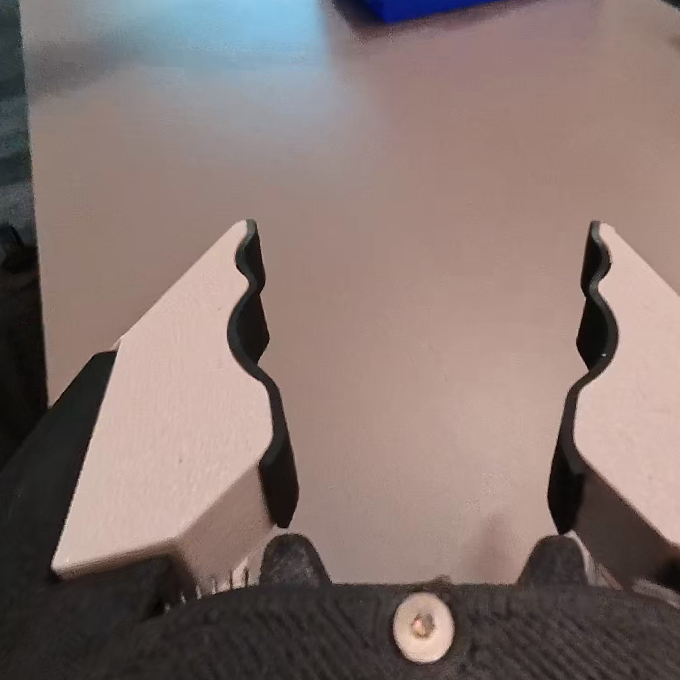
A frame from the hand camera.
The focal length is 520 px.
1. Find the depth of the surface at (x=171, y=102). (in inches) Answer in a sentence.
The estimated depth of the surface at (x=171, y=102) from the camera is 16.5 in.
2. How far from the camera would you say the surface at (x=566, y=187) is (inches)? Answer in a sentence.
In this image, the depth of the surface at (x=566, y=187) is roughly 12.5 in.
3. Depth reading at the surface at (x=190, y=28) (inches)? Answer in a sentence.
The z-distance from the camera to the surface at (x=190, y=28) is 19.2 in.
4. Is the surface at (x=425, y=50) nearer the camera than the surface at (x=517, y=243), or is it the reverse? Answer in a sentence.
Of the surface at (x=425, y=50) and the surface at (x=517, y=243), the lower depth value goes to the surface at (x=517, y=243).
